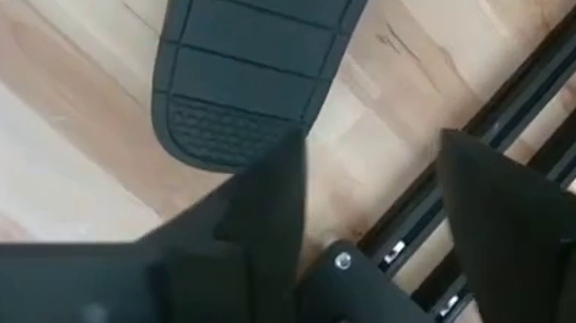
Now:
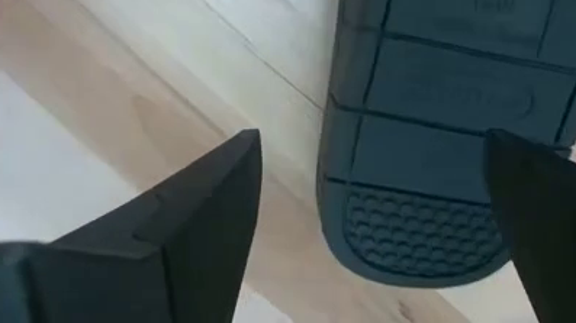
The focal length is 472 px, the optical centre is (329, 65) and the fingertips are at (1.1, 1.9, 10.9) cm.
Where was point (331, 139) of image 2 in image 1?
[157, 61]
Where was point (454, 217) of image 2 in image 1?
[249, 124]
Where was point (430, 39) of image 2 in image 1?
out of view
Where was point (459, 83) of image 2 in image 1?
[249, 29]
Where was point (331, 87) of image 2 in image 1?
[164, 24]
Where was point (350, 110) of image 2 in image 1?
[171, 43]
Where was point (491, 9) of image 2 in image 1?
out of view
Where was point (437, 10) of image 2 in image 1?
out of view
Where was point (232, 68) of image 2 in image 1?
[91, 1]
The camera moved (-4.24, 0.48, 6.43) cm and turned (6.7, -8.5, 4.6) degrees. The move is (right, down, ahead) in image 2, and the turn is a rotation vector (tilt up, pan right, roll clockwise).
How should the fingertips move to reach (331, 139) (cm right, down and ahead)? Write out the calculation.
Match in image 1: (157, 61)
Lens distortion: small
With the camera's turn undone = (157, 61) rotated by (-6.7, 8.5, -4.6) degrees = (234, 126)
Parallax in x = 234 - 331 = -97 px
Pixels from centre = 234 - 329 = -95 px
Depth = (focal length · move right - pixels from centre · move ahead) / parallax = (472 · (-4.24) - (-95) · 6.43) / (-97) = (-2001.28 - (-610.85)) / (-97) = -1390.43 / (-97) = 14.3 cm
Right of the camera = (x - centre x) · depth / focal length = (331 - 329) · 14.3 / 472 = 0.1 cm
Down from the camera = (y - centre y) · depth / focal length = (139 - 65) · 14.3 / 472 = 2.2 cm
From the fingertips = (right, down, depth) - fingertips = (0.1, 2.2, 14.3) - (1.1, 1.9, 10.9) = (-1.0, 0.3, 3.4) cm
If I closed now, would that point be between the fingertips? no
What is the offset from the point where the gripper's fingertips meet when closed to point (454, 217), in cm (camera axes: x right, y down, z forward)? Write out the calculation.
Match in image 1: (249, 124)
Lens distortion: small
With the camera's turn undone = (249, 124) rotated by (-6.7, 8.5, -4.6) degrees = (326, 184)
Parallax in x = 326 - 454 = -128 px
Pixels from centre = 326 - 329 = -3 px
Depth = (focal length · move right - pixels from centre · move ahead) / parallax = (472 · (-4.24) - (-3) · 6.43) / (-128) = (-2001.28 - (-19.29)) / (-128) = -1981.99 / (-128) = 15.5 cm
Right of the camera = (x - centre x) · depth / focal length = (454 - 329) · 15.5 / 472 = 4.1 cm
Down from the camera = (y - centre y) · depth / focal length = (217 - 65) · 15.5 / 472 = 5.0 cm
From the fingertips = (right, down, depth) - fingertips = (4.1, 5.0, 15.5) - (1.1, 1.9, 10.9) = (3.0, 3.1, 4.6) cm
If I closed now, would that point be between the fingertips? no
